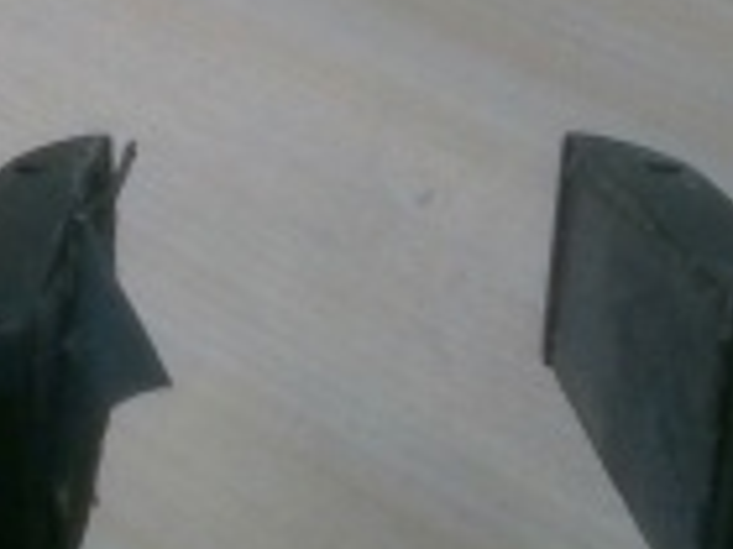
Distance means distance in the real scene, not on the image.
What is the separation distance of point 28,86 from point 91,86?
0.055 feet

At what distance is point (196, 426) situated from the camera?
0.837ft

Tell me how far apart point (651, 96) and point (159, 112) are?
0.381 ft

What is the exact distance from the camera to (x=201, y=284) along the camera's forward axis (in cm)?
26.3

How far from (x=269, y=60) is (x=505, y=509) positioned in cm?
11.8

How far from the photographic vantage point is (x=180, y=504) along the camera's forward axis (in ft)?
0.823

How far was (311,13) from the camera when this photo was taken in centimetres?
28.1

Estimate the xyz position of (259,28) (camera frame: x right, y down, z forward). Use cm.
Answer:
(-2.7, -6.2, 28.1)

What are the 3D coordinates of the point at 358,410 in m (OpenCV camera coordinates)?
(-0.002, 0.029, 0.256)

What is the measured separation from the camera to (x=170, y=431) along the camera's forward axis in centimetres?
25.5

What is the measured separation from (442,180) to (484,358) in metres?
0.042

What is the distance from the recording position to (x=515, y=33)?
274 millimetres

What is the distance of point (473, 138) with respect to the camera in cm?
27.0

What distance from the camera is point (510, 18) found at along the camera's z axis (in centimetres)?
27.5

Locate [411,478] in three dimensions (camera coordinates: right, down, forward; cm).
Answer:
(0.9, 4.3, 25.2)

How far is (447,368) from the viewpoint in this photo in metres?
0.257
